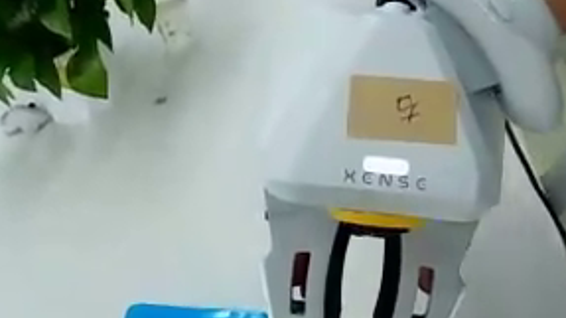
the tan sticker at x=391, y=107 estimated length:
0.025 m
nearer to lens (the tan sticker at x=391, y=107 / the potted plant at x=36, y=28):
the tan sticker
